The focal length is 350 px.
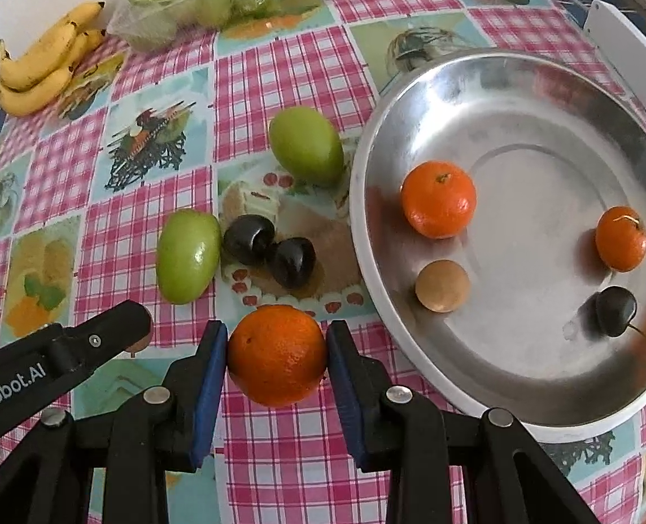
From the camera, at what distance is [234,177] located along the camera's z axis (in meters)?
0.222

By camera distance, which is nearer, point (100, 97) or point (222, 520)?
point (222, 520)

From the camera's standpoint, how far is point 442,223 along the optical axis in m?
0.164

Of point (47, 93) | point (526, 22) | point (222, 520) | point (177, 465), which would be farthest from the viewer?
point (47, 93)

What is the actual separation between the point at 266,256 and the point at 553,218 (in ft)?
0.571

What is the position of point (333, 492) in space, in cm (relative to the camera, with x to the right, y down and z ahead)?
(1.0, 11.8, 15.0)

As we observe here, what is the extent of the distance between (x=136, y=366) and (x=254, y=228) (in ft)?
0.382

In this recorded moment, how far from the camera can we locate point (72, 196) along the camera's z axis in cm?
25.0

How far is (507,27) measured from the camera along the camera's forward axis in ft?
0.757

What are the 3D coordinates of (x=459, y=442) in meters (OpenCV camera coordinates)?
(0.035, 0.045, 0.073)

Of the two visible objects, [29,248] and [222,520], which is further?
[29,248]

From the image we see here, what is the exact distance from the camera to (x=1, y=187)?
28.7cm

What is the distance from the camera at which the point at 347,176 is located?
0.685 ft

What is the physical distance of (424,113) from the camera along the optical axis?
0.196 m

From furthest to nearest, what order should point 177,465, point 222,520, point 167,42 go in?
1. point 167,42
2. point 222,520
3. point 177,465

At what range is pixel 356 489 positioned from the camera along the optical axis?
14.9cm

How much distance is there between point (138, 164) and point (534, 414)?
31.3 cm

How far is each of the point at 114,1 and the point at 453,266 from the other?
1.717 feet

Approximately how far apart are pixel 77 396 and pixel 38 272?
125mm

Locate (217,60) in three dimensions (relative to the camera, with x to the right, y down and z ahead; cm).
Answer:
(-9.2, -18.6, 26.9)

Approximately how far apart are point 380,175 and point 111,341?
0.504 ft

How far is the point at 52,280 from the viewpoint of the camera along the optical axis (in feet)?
0.733

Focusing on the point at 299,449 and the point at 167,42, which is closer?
the point at 299,449
